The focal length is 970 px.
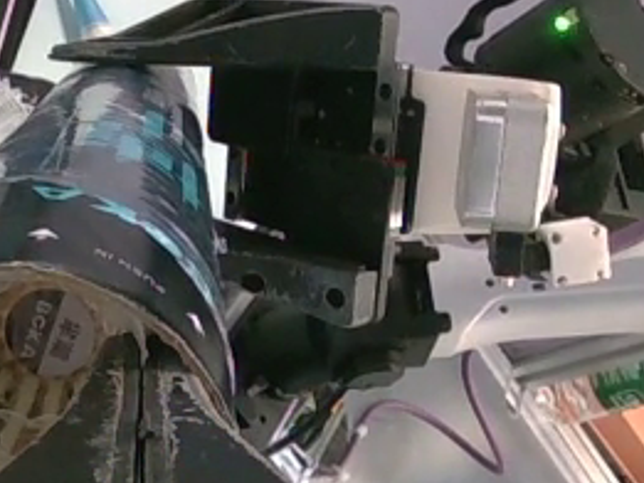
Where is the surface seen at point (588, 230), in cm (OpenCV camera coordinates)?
(8.5, -0.4, 33.2)

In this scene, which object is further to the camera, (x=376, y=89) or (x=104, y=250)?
(x=376, y=89)

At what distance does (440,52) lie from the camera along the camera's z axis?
0.89 meters

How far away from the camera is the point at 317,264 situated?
0.36 metres

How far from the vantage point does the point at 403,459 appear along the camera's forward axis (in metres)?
0.81

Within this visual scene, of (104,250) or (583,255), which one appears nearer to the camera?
(104,250)

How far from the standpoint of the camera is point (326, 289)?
0.36m

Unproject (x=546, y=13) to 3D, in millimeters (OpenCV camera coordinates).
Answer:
(83, -87, 385)

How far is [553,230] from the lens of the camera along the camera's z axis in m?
0.33

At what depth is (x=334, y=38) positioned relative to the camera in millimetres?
338

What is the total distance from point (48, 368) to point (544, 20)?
0.27 meters

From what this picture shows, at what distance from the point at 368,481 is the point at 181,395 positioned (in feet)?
2.22

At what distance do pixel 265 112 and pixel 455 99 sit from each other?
82 millimetres

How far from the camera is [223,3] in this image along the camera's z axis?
0.39 meters

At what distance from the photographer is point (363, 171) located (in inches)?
14.07

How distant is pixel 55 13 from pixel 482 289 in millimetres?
351

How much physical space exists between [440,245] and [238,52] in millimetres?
317

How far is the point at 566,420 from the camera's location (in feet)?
3.46

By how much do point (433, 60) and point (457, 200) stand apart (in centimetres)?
58.6

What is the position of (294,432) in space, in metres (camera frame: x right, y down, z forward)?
(-0.021, 0.139, 0.708)
